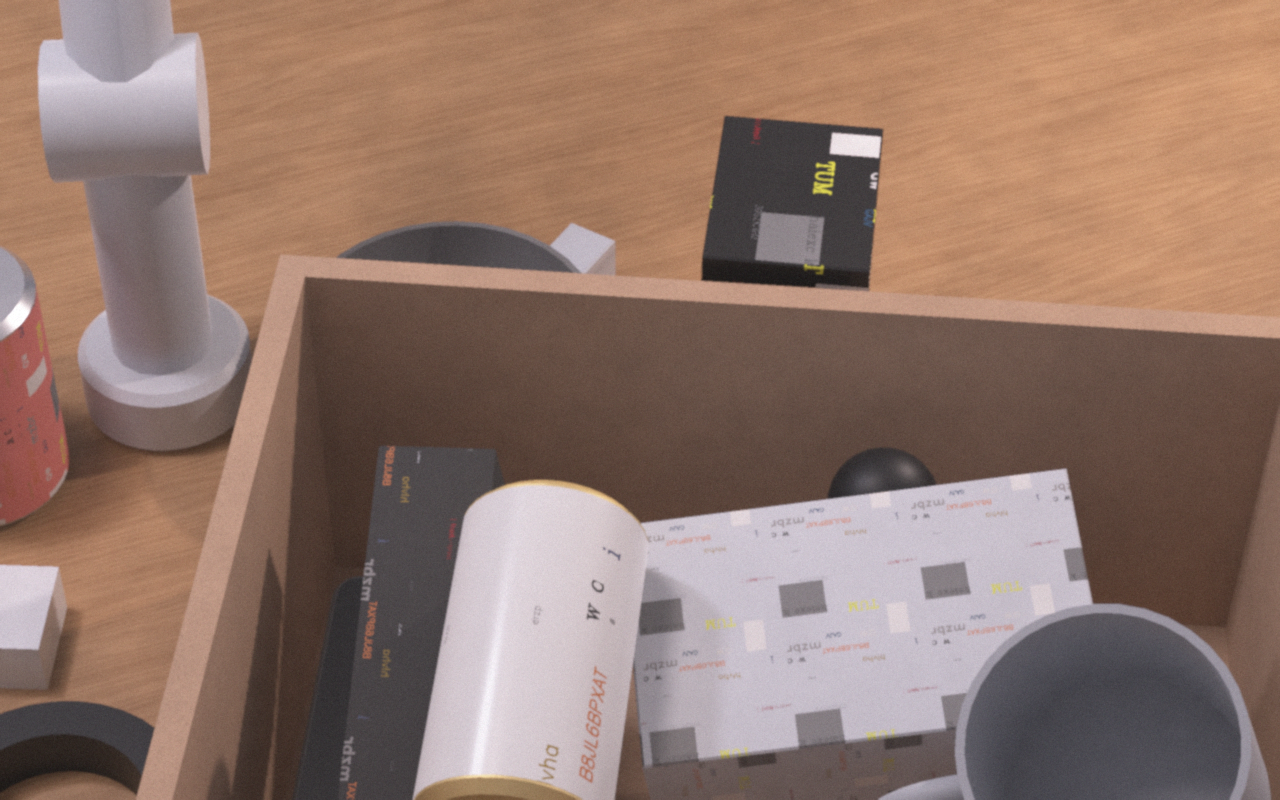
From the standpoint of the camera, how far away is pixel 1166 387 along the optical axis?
3.524ft

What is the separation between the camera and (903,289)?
4.330 feet

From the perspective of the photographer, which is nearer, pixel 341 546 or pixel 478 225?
pixel 341 546

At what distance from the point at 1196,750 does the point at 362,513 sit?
388mm

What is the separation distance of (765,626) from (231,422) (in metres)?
0.35

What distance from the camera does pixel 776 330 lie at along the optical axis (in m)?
1.07

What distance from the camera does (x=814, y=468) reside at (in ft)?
3.68

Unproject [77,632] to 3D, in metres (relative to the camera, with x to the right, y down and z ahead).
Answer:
(-0.235, 0.097, 1.167)

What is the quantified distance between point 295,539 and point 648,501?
0.15 metres

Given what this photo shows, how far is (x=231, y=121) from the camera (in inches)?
55.32

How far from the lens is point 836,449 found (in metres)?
1.11

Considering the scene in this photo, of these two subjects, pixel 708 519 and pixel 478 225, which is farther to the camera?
pixel 478 225

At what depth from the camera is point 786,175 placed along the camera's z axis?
110.9 centimetres

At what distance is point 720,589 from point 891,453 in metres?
0.10

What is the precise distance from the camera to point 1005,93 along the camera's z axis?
1425mm

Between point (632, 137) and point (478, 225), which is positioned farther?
point (632, 137)

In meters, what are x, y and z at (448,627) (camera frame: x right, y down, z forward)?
(-0.065, 0.077, 0.949)
